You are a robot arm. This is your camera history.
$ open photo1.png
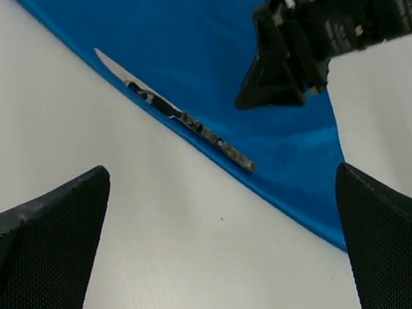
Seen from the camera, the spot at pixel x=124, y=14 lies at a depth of 46 centimeters.
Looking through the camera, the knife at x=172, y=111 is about 45 centimeters away.
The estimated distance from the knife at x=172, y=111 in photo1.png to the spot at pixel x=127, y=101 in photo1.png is 5 centimeters.
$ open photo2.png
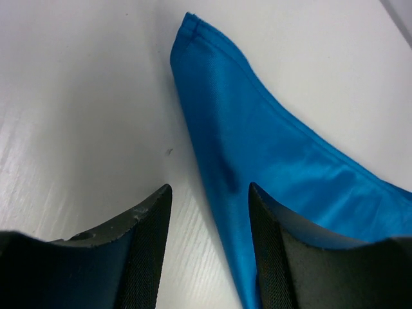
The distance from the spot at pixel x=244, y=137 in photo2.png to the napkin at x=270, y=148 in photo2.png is 3 centimeters.
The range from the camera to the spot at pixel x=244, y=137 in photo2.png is 18 centimeters.
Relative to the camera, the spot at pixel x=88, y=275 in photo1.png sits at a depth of 14 centimeters.
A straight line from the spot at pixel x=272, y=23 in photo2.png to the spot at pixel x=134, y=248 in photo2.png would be 18 centimeters long.
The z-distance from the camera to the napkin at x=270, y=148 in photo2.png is 19 centimeters.
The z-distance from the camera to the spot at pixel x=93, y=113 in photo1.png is 42 centimeters.
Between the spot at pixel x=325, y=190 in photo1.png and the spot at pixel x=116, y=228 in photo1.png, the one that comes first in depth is the spot at pixel x=116, y=228 in photo1.png.
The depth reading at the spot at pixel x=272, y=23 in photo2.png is 18 centimeters.
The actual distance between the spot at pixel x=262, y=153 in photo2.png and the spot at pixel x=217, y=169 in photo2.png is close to 4 centimeters.
